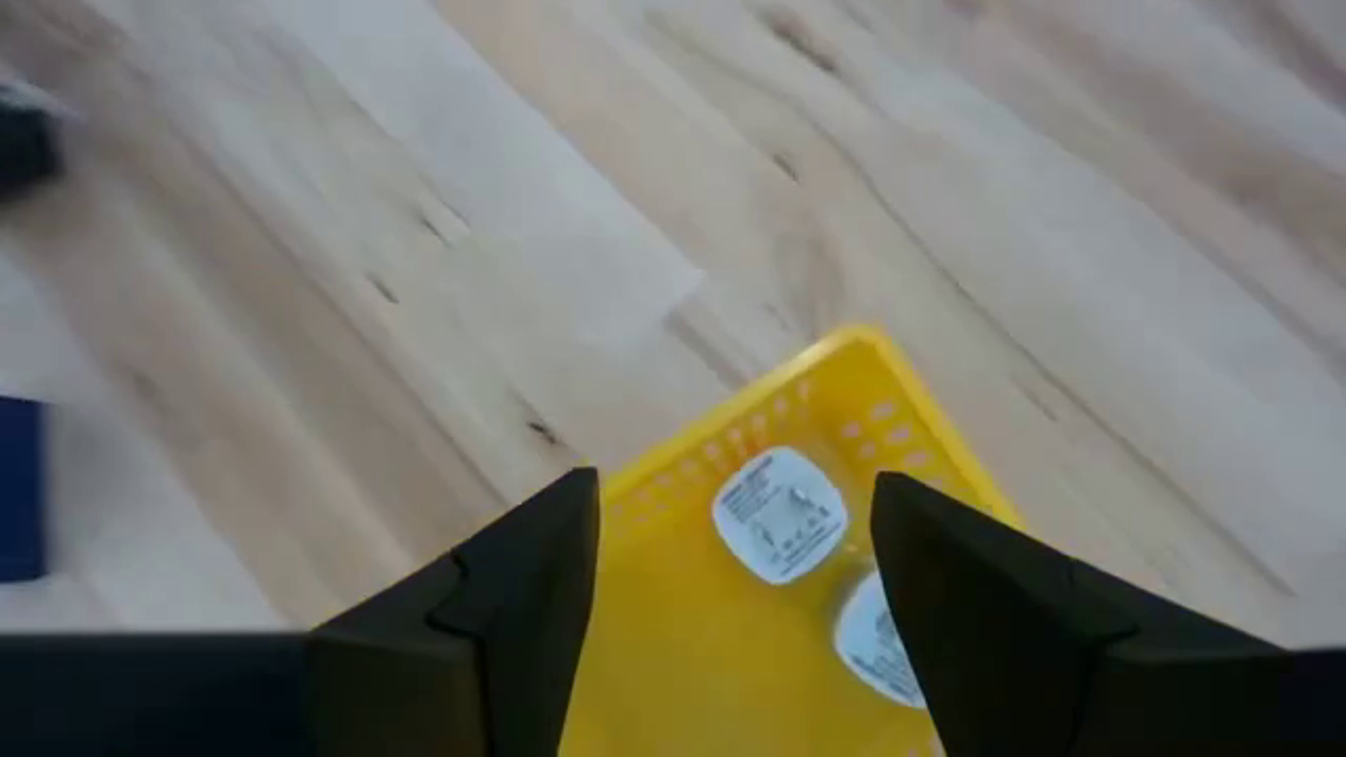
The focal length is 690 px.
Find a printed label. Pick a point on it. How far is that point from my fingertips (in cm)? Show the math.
Where the fingertips would meet: at (740, 498), depth: about 10.9 cm
Printed label: at (783, 518), depth: about 17.2 cm
Forward = object depth - fingertip depth = 17.2 - 10.9 = 6.3 cm
Right of the fingertips: about 1.7 cm
Down from the fingertips: about 1.6 cm
Straight-line distance = sqrt(forward^2 + right^2 + down^2) = sqrt(6.3^2 + 1.7^2 + 1.6^2) = 6.7 cm
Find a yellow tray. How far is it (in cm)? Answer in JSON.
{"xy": [711, 676], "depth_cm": 20.2}
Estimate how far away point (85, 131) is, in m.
0.258
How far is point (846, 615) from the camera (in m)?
0.167
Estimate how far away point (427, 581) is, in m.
0.069
